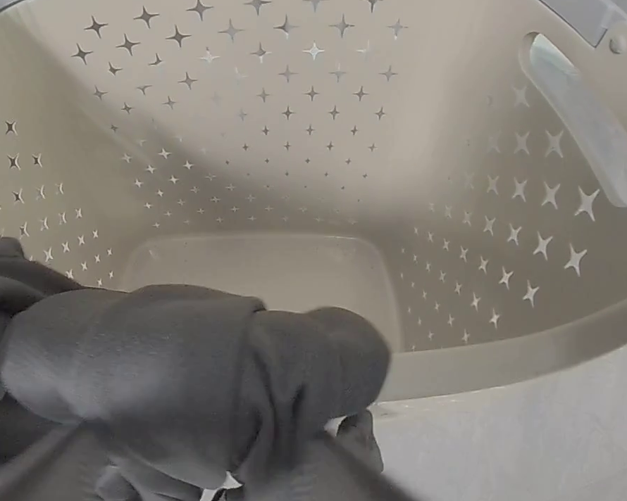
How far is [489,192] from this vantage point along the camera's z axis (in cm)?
26.6

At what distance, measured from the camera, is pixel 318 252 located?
17.88 inches

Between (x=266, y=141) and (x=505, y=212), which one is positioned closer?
(x=505, y=212)

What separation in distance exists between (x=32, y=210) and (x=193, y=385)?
27.4 cm

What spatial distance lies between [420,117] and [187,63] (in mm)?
197

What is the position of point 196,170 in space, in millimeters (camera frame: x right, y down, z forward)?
(-118, -83, 358)

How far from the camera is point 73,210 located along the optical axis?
305mm

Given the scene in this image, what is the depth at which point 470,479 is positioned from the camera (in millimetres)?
360

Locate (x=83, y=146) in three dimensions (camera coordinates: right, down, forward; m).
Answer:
(-0.210, -0.099, 0.287)

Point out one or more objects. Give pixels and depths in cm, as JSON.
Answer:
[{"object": "cloth", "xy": [149, 375], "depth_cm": 7.3}]

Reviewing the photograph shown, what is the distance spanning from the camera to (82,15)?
7.82 inches

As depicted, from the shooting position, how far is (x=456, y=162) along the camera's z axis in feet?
0.98

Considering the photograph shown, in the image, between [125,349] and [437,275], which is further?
[437,275]

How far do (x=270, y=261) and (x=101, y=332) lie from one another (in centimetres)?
36.9

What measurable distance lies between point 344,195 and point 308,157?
6.6cm

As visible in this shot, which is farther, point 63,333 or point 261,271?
point 261,271

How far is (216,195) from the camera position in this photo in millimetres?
393

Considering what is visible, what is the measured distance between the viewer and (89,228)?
0.33m
